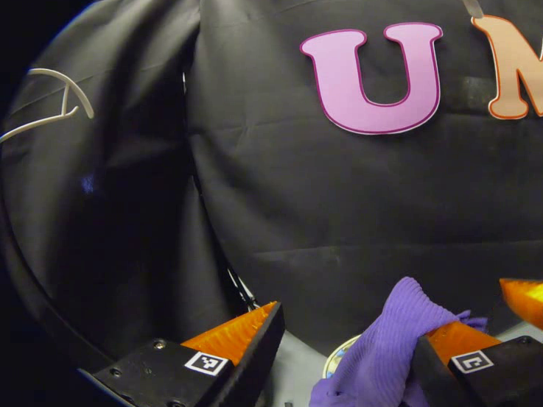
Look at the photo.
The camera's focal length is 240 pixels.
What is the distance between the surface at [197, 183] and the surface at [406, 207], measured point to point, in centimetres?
They're about 54 cm apart.
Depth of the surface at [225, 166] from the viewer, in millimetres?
About 592 mm.
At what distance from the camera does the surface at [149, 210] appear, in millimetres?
The depth is 495 mm.
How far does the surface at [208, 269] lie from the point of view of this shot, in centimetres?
The surface at [208, 269] sits about 64 cm away.
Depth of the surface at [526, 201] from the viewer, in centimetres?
Roughly 28 cm.
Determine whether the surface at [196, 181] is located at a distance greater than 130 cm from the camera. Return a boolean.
false
